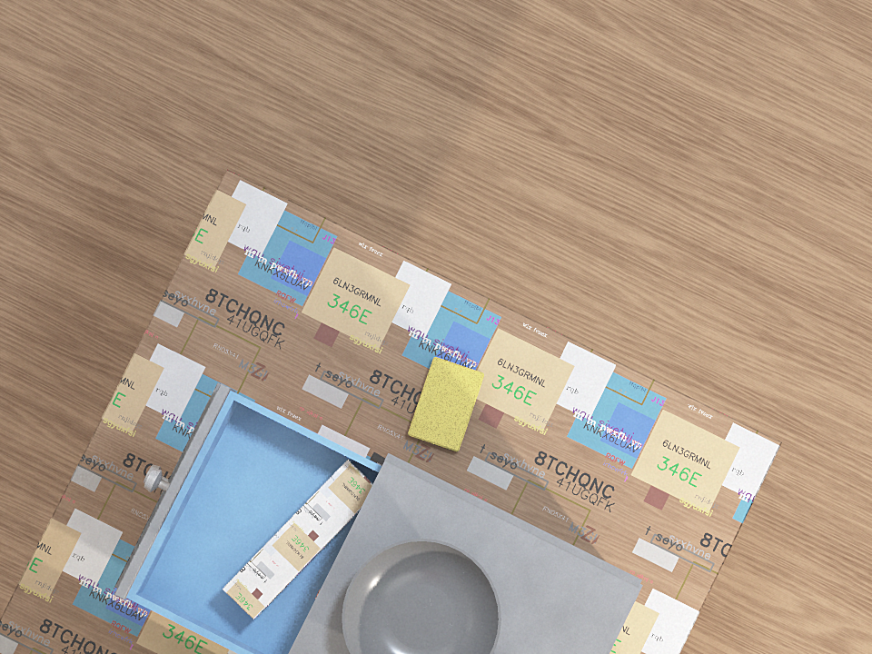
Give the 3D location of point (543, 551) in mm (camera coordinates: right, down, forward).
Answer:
(118, 247, 2839)

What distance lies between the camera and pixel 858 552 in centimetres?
400.7

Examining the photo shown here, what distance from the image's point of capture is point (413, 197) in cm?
404.6

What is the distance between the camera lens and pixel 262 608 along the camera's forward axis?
2.89m

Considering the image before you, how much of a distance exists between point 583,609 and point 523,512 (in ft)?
1.61

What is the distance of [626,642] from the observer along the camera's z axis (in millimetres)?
3307

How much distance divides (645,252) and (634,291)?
0.209ft

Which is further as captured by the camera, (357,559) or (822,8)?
(822,8)

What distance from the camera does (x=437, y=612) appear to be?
2830 millimetres

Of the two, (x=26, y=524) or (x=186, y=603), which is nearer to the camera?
(x=186, y=603)

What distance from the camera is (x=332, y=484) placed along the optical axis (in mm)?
2896

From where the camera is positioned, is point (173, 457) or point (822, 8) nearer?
point (173, 457)

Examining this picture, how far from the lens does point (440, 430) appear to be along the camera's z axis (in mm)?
3300

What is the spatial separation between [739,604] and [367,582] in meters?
1.32

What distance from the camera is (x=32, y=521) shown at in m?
4.01

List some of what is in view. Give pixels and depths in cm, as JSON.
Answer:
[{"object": "bowl", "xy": [421, 602], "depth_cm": 283.1}]

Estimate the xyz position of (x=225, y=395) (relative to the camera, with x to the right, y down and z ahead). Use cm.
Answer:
(-23.3, 7.6, 286.2)

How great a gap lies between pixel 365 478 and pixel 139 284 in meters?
1.23
